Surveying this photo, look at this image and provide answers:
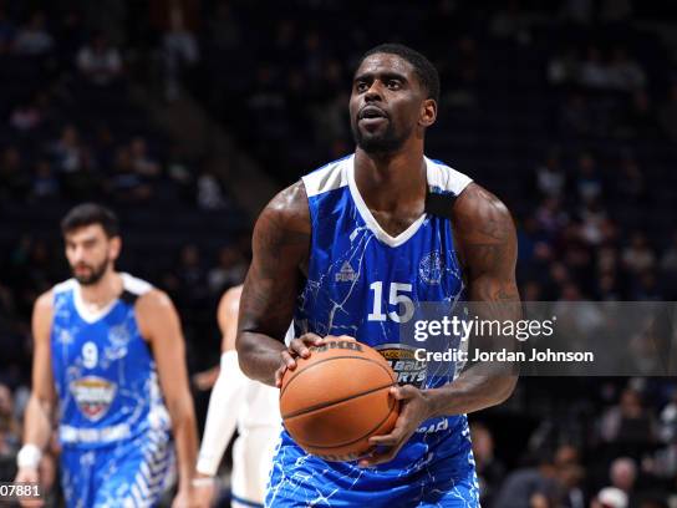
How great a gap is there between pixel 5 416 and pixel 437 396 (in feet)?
21.7

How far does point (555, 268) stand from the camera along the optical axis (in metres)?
14.3

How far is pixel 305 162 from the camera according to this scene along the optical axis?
52.6ft

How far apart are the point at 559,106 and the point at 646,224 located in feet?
8.39

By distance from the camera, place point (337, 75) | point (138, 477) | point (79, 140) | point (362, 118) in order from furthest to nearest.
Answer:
point (337, 75)
point (79, 140)
point (138, 477)
point (362, 118)

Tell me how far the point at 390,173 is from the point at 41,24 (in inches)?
503

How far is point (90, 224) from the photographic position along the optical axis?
262 inches

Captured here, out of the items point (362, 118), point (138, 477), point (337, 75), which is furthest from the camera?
point (337, 75)

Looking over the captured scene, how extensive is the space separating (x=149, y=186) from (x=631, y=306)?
5.42 metres

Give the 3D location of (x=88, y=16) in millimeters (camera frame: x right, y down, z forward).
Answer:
(-3468, -3295, 18184)

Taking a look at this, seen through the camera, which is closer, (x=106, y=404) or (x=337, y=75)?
(x=106, y=404)

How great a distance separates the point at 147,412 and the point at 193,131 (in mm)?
11136

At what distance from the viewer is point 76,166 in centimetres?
1409

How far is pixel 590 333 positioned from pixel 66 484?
5001 mm

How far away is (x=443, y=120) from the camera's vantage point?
56.5 ft

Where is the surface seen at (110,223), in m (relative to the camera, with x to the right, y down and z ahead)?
(-1.18, -0.16, 6.75)

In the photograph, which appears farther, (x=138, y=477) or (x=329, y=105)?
(x=329, y=105)

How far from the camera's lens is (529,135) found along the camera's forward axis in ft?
57.5

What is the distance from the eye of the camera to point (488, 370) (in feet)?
13.7

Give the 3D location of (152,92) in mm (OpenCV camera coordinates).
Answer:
(-2459, -2130, 17299)

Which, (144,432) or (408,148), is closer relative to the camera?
(408,148)

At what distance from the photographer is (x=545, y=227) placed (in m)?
15.5

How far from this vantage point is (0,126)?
1455 cm
